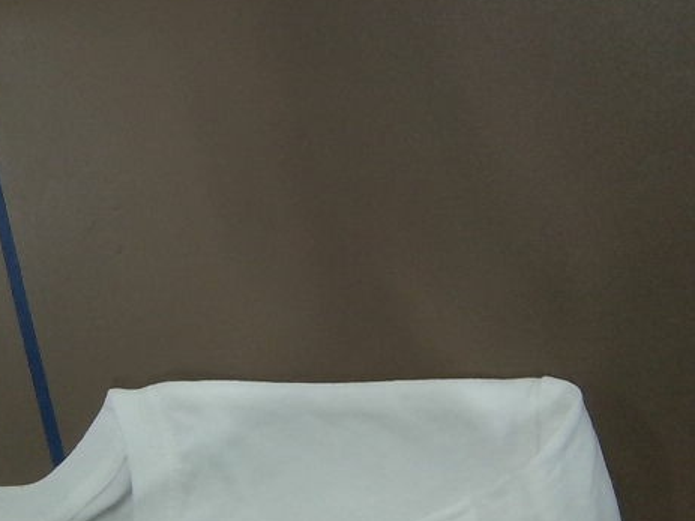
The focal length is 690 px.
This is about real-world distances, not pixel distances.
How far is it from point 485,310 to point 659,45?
108 millimetres

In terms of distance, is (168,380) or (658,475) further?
(168,380)

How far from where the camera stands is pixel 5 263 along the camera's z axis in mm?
370

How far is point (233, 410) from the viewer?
1.003 ft

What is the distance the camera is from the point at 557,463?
0.821 ft

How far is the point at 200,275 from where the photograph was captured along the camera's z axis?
0.32 m

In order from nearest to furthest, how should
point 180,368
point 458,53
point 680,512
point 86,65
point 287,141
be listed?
point 680,512 → point 458,53 → point 287,141 → point 180,368 → point 86,65

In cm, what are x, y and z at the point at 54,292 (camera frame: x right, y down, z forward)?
(-15.2, 1.6, 35.5)

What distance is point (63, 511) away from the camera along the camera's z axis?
0.35 meters

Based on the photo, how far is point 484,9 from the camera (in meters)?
0.26

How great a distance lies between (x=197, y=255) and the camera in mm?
317

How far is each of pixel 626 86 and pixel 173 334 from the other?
0.22 metres

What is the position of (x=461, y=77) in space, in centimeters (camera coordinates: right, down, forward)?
(4.3, -6.9, 26.6)

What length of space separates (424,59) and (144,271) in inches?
6.39

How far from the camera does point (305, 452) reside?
0.954ft

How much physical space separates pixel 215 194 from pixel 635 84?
17.6 centimetres

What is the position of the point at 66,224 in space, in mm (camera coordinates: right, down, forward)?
(-144, -19, 351)

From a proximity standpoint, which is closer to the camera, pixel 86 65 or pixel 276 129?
pixel 276 129

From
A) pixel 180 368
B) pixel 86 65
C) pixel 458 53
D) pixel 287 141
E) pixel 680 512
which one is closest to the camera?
pixel 680 512

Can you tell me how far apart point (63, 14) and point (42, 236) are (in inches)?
4.54

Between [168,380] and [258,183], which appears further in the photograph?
[168,380]

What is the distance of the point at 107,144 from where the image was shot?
1.113ft
